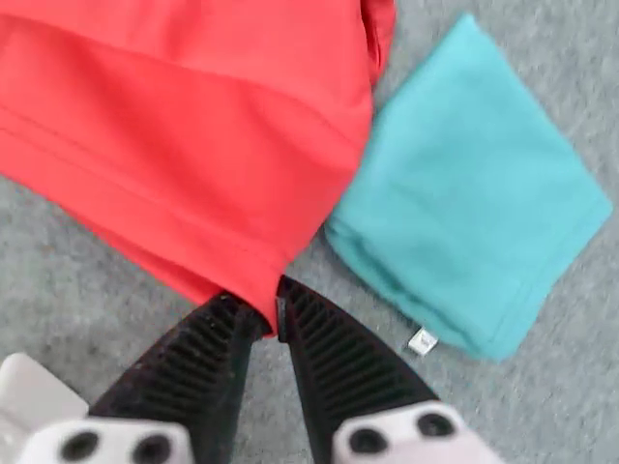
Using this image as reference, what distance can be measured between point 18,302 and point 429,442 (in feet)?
0.639

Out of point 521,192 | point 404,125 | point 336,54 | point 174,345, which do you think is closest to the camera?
point 174,345

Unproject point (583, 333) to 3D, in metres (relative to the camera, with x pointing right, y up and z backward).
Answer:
(0.219, -0.084, -0.344)

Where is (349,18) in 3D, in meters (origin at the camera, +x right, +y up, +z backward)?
(0.019, 0.086, -0.183)

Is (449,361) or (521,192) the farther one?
(449,361)

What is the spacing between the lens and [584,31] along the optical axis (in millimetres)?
285

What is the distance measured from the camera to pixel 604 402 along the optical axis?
0.370 meters

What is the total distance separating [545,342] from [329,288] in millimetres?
193

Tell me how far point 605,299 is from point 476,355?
15.4 cm

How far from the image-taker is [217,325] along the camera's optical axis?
4.34 inches

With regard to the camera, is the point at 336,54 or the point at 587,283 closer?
the point at 336,54

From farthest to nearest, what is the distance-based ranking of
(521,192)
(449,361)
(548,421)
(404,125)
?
(548,421) → (449,361) → (521,192) → (404,125)

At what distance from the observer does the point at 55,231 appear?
0.198 metres

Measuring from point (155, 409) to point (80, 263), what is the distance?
144 millimetres

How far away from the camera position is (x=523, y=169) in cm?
26.0

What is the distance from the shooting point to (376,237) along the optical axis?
0.224m

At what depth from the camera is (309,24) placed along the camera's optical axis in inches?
6.99

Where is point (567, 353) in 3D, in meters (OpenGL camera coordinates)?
(0.205, -0.099, -0.343)

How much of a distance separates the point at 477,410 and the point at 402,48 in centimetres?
25.4

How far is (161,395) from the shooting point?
8.6cm

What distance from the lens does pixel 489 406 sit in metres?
0.325

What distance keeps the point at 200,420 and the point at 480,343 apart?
0.732 ft

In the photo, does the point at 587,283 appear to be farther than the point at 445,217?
Yes
